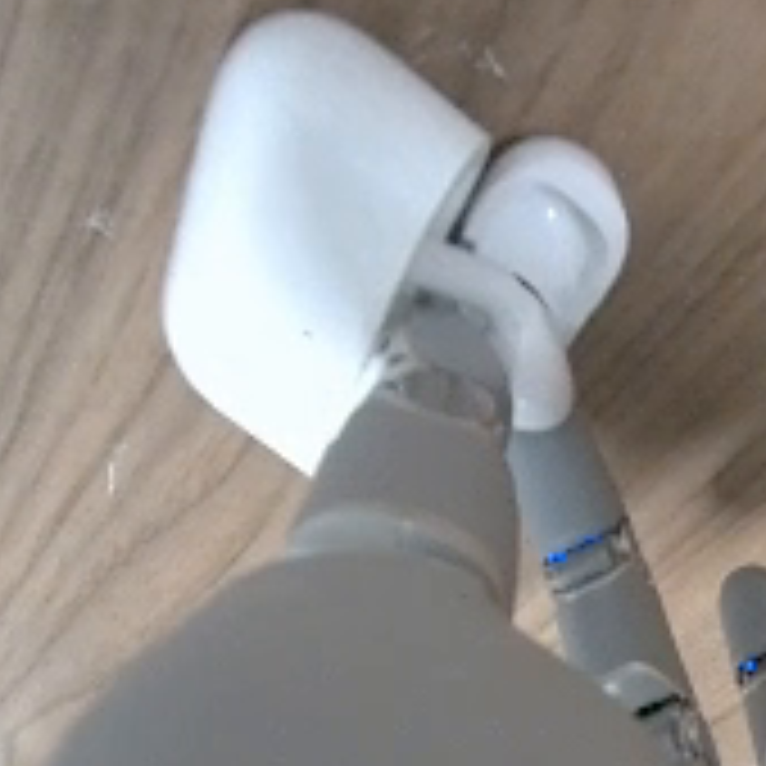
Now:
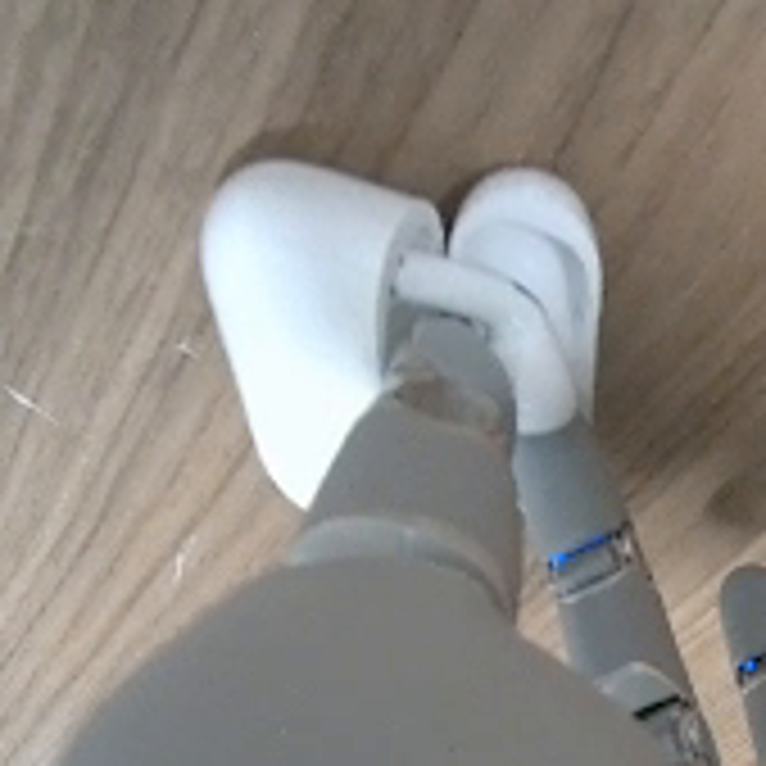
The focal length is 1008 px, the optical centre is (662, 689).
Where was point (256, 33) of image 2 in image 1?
out of view
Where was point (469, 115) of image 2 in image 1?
out of view
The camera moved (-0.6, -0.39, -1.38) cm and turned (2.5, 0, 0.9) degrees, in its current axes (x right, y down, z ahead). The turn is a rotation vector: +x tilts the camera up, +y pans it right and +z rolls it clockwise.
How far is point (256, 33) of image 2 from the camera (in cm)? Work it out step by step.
Same point in image 1: out of view, so can't triangulate
Depth by eye ≈ 12.6 cm
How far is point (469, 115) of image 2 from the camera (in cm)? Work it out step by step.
Same point in image 1: out of view, so can't triangulate
Depth by eye ≈ 13.8 cm
